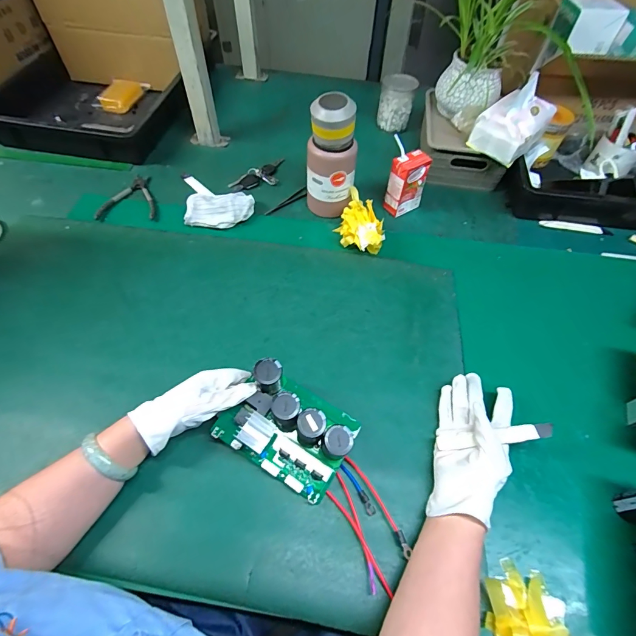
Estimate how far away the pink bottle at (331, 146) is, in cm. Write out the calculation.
Edges: (331, 91), (331, 218)
Real size parallel to the image plane ≈ 22.4 cm
Size in pixels = 218 − 91 = 127 px
Focal length ≈ 360 px
Depth = focal length × real size ÷ size in pixels = 360 × 22.4 ÷ 127 = 63.5 cm
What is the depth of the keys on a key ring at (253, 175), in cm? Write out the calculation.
Edges: (228, 187), (284, 160)
Real size parallel to the image plane ≈ 13.5 cm
Size in pixels = √((284 − 228)² + (187 − 160)²) = 62 px
Depth = focal length × real size ÷ size in pixels = 360 × 13.5 ÷ 62 = 78.4 cm
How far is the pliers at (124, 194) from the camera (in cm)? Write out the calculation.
Edges: (94, 215), (157, 215)
Real size parallel to the image plane ≈ 12.6 cm
Size in pixels = 157 − 94 = 63 px
Depth = focal length × real size ÷ size in pixels = 360 × 12.6 ÷ 63 = 72.0 cm
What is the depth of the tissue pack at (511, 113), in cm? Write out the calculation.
Edges: (537, 71), (467, 146)
Real size parallel to the image plane ≈ 19.1 cm
Size in pixels = √((537 − 467)² + (146 − 71)²) = 103 px
Depth = focal length × real size ÷ size in pixels = 360 × 19.1 ÷ 103 = 66.8 cm
